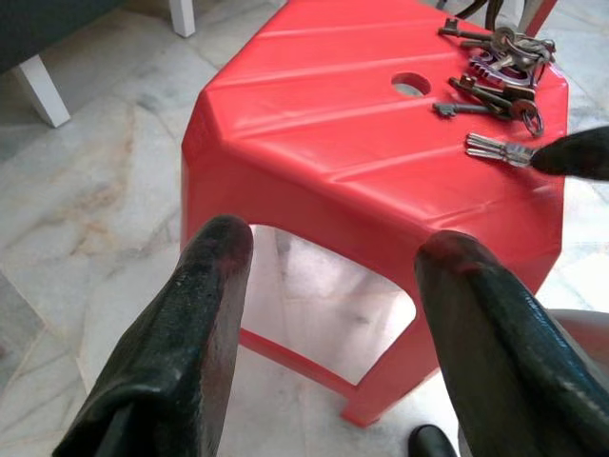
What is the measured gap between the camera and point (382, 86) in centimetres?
29.0

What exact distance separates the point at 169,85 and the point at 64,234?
15.74 inches

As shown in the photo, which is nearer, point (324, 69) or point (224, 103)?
point (224, 103)

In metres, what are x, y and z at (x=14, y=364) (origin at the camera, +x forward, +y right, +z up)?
(0.545, -0.418, -0.190)

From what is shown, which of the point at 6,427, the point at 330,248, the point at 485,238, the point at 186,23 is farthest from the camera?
the point at 186,23

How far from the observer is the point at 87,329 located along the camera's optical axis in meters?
0.584

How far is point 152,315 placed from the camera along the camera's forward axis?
0.199ft

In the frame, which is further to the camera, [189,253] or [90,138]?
[90,138]

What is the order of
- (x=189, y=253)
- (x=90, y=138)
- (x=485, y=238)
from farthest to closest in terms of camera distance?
(x=90, y=138)
(x=485, y=238)
(x=189, y=253)

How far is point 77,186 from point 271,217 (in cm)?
60.3

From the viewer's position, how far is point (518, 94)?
0.951ft

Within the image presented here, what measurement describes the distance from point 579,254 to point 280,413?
0.695 meters

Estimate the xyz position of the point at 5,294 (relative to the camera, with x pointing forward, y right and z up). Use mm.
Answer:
(589, -467, -99)

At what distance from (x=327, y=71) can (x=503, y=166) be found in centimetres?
14.4

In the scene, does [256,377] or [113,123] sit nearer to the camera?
[256,377]

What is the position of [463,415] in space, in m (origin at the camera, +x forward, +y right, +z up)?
(0.077, 0.031, -0.037)

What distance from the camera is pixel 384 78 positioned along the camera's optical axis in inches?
11.62

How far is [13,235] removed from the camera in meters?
0.639

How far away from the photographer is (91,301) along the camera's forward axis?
1.989 feet

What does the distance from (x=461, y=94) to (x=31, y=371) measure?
2.113ft

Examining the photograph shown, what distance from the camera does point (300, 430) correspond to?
1.809ft

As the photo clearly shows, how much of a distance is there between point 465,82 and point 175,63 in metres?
0.780

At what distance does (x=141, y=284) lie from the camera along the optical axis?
24.94 inches
